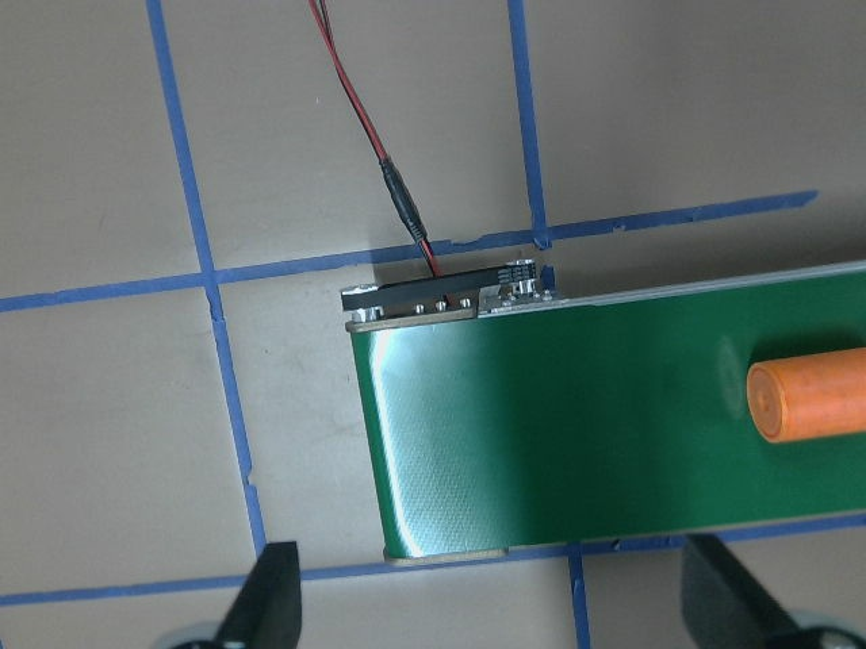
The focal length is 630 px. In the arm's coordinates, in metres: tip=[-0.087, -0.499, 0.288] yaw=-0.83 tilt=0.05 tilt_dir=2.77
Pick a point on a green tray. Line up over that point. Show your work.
Green tray: at (582, 419)
Where the gripper would land: (477, 370)
Gap right in the image ≈ 0.064 m
Gap up in the image ≈ -0.032 m
Image right, in the arm's axes = (cos(yaw), sin(yaw)) = (cos(-0.83), sin(-0.83)) = (0.675, -0.738)
Image up, in the arm's axes = (-sin(yaw), cos(yaw)) = (0.738, 0.675)
Move = gap right · image right + gap up · image up = 0.064 · (0.675, -0.738) + (-0.032) · (0.738, 0.675) = (0.020, -0.069) m
Target = tip + move = (-0.087, -0.499) + (0.020, -0.069) = (-0.067, -0.568) m
Length of the move = √(0.020² + (-0.069)²) = 0.072 m
Lined up already (within 0.02 m)? 0.072 ≥ 0.02, so no
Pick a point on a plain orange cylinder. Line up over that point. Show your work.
Plain orange cylinder: at (804, 398)
Where the gripper would land: (477, 370)
Gap right in the image ≈ 0.180 m
Gap up in the image ≈ -0.012 m
Image right, in the arm's axes = (cos(yaw), sin(yaw)) = (cos(-0.83), sin(-0.83)) = (0.675, -0.738)
Image up, in the arm's axes = (-sin(yaw), cos(yaw)) = (0.738, 0.675)
Move = gap right · image right + gap up · image up = 0.180 · (0.675, -0.738) + (-0.012) · (0.738, 0.675) = (0.113, -0.141) m
Target = tip + move = (-0.087, -0.499) + (0.113, -0.141) = (0.026, -0.640) m
Length of the move = √(0.113² + (-0.141)²) = 0.181 m
Lined up already (within 0.02 m)? 0.181 ≥ 0.02, so no
